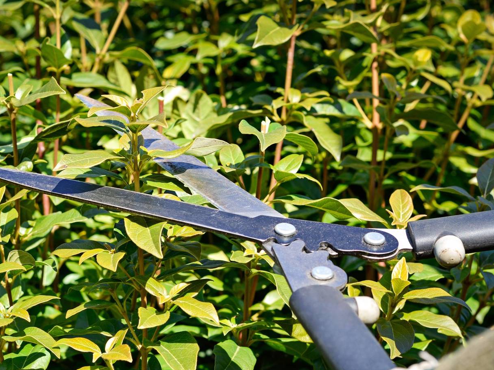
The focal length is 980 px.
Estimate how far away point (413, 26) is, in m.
1.080
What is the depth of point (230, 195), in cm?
69.9
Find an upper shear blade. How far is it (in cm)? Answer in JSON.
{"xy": [198, 174], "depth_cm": 72.9}
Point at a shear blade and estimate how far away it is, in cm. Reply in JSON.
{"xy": [134, 202], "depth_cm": 65.4}
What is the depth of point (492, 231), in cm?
61.6
